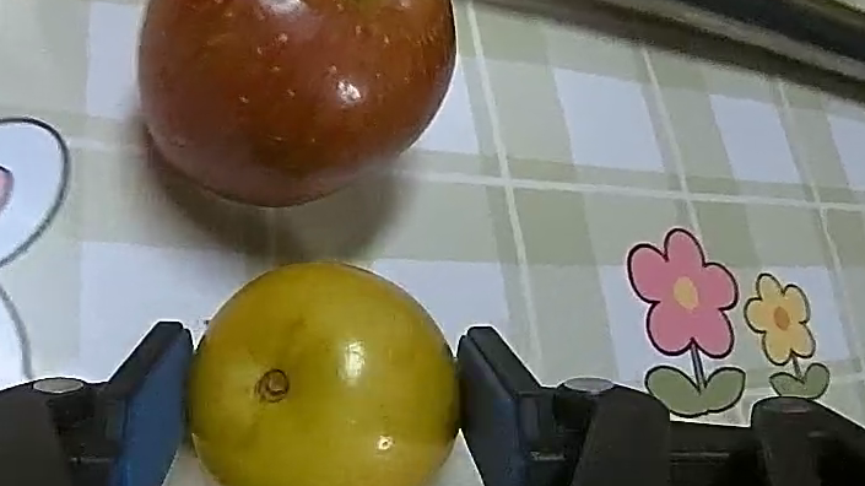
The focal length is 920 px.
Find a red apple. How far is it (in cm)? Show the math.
Pixel: (298, 27)
Endpoints: (140, 50), (454, 50)
Span in the image = 454 − 140 = 314 px
Real span ≈ 6.2 cm
Depth = focal length × real span / span in the image = 920 × 6.2 / 314 = 18.2 cm
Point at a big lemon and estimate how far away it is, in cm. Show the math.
Pixel: (325, 382)
Endpoints: (210, 325), (438, 468)
Span in the image = √((438 − 210)² + (468 − 325)²) = 269 px
Real span ≈ 4.2 cm
Depth = focal length × real span / span in the image = 920 × 4.2 / 269 = 14.4 cm
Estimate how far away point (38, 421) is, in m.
0.093
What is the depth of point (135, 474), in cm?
10.2
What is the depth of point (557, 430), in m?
0.106
